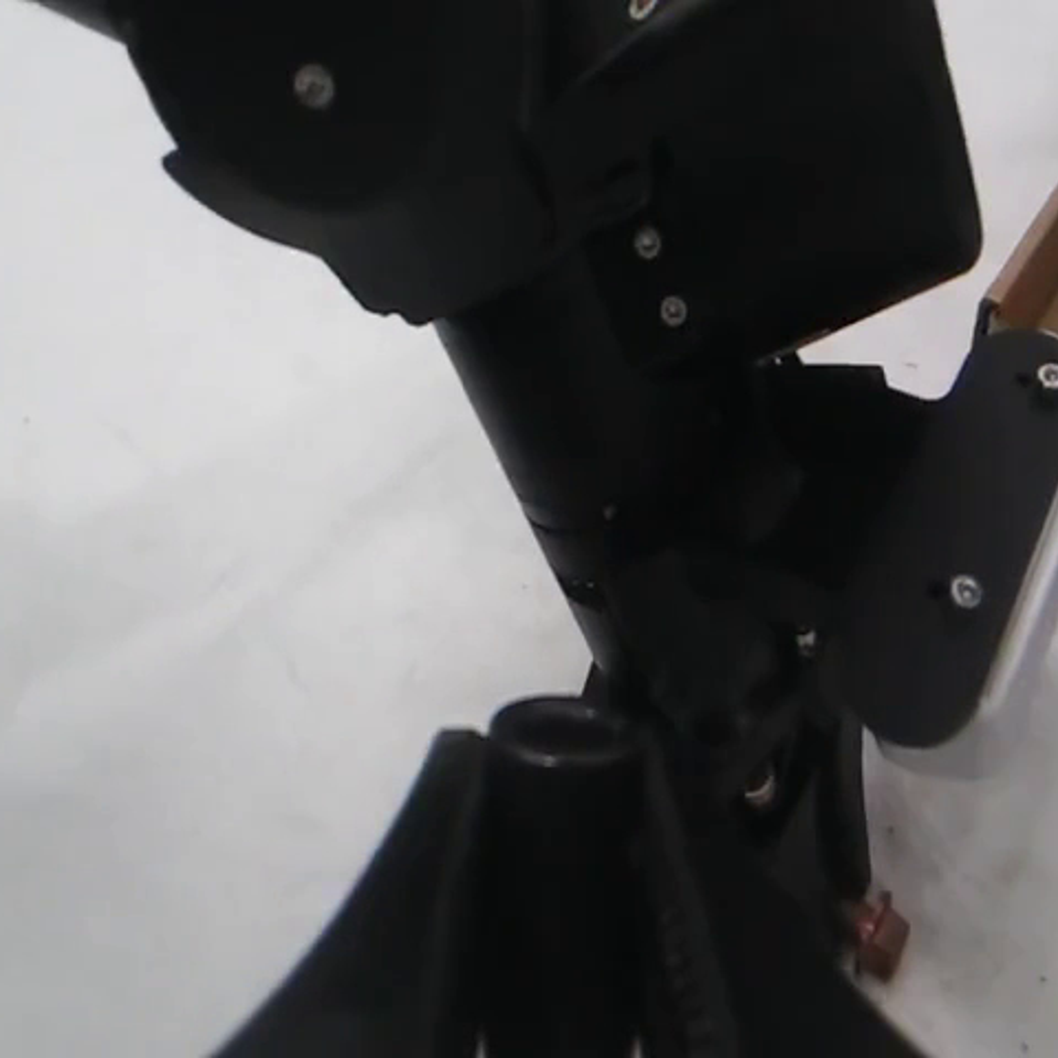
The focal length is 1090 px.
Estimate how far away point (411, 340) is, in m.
0.385
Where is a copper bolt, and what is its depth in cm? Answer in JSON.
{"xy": [880, 926], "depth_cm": 27.2}
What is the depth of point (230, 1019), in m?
0.300
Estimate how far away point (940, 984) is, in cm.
27.6
